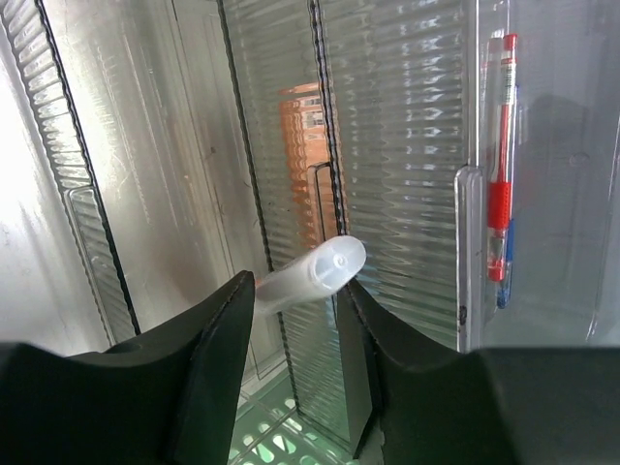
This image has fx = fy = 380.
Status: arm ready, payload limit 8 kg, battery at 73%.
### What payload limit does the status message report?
8 kg

### Tell me if the surface at <96, 267> is nearer to the camera than 30 centimetres. Format: JSON
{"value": true}

### depth of the surface at <544, 217>
Answer in centimeters. Format: JSON
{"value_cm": 23.5}

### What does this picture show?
Dark gripper fingers are around a white object in front of clear plastic containers with ribbed sides, with red and blue pens off to one side.

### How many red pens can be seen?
There is one red pen.

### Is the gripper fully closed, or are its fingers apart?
Fingers apart

